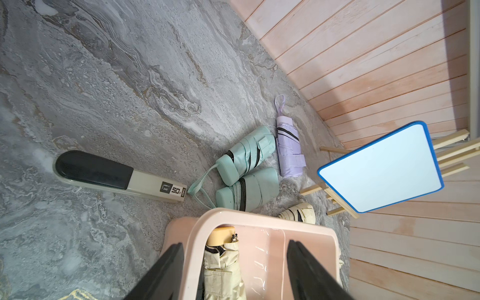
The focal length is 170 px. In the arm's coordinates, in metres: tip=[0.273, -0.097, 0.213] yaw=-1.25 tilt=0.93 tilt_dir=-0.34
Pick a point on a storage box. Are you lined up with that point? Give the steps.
Storage box: at (260, 218)
Where the gripper would land, going straight down: (187, 229)
Gap right in the picture ~ 0.082 m
Gap up in the picture ~ 0.002 m
Picture right, in the arm's axes = (cos(yaw), sin(yaw)) = (cos(-1.25), sin(-1.25)) = (0.315, -0.949)
Picture up, in the arm's axes = (-sin(yaw), cos(yaw)) = (0.949, 0.315)
Move = gap right * picture right + gap up * picture up = 0.082 * (0.315, -0.949) + 0.002 * (0.949, 0.315) = (0.028, -0.077) m
Goal = tip + move = (0.273, -0.097) + (0.028, -0.077) = (0.301, -0.174) m
Length of the move = sqrt(0.028**2 + (-0.077)**2) = 0.082 m
Lined up (within 0.02 m)? 0.082 >= 0.02, so no
